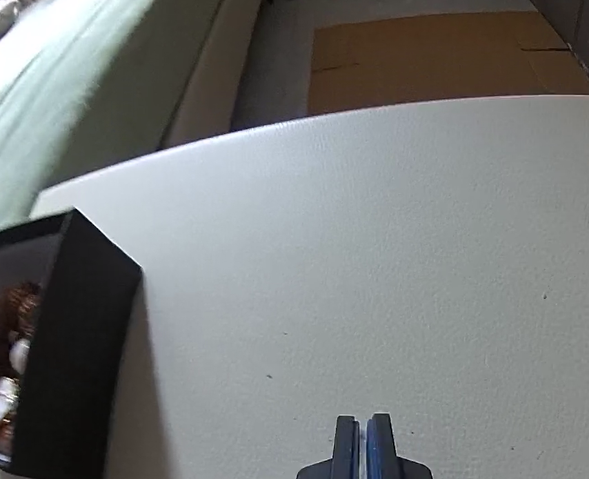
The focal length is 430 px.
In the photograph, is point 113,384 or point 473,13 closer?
point 113,384

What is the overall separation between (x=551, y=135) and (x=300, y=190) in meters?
0.135

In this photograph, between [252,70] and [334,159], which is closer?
[334,159]

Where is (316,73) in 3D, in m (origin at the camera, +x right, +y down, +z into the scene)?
(0.043, -0.431, 1.043)

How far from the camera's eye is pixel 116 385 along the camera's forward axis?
19.2 cm

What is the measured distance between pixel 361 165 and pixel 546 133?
0.101 m

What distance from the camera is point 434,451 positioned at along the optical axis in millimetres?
132

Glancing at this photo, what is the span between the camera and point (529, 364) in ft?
0.450

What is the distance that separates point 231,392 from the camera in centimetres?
17.1

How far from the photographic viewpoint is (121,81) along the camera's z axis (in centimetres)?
48.9

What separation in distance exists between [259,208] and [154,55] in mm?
483

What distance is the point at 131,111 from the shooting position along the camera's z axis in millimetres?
505

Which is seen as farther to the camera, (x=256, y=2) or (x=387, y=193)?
(x=256, y=2)

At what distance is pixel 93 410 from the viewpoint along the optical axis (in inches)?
6.83

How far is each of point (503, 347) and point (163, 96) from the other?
1.918 feet

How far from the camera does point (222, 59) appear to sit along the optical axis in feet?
2.738

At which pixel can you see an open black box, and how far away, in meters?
[76, 357], 0.170 meters

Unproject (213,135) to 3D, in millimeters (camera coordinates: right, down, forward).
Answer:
(-149, -191, 751)
